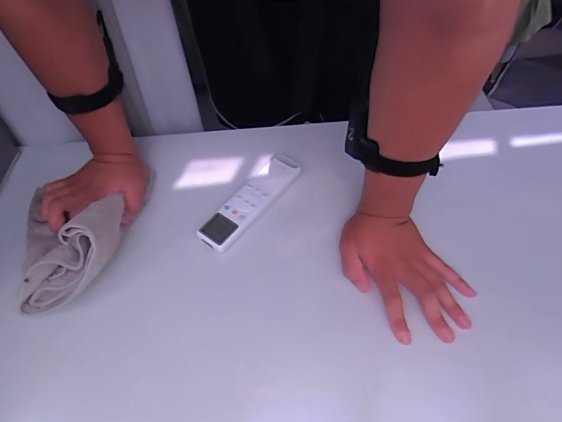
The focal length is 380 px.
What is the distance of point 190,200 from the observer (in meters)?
0.534

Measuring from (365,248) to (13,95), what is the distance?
0.550 m

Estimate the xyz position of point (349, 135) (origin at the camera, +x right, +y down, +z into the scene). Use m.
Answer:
(0.082, -0.090, 0.462)

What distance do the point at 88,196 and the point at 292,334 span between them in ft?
0.985

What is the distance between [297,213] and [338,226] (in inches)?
2.27

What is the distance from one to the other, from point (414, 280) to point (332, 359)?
4.90 inches

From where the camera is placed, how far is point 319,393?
398mm

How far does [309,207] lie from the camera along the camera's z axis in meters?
0.530

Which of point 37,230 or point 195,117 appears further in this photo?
point 195,117

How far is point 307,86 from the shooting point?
59.1 centimetres

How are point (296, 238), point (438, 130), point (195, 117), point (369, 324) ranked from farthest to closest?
1. point (195, 117)
2. point (296, 238)
3. point (369, 324)
4. point (438, 130)

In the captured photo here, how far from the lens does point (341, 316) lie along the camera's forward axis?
446 millimetres

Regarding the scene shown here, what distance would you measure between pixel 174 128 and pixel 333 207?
0.353 meters

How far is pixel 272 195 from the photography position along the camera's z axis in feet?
1.703

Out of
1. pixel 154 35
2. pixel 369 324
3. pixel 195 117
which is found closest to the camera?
pixel 369 324

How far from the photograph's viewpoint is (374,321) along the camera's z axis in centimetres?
43.7

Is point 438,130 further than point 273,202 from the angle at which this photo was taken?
No

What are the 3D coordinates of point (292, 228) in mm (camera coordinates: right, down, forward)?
(16, 24, 514)

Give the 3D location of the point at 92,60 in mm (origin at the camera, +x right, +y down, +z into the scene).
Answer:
(-204, -162, 410)

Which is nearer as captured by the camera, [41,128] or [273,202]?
[273,202]

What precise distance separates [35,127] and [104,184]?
0.741 feet

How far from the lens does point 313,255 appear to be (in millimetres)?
494

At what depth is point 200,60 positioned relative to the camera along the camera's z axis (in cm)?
78.3
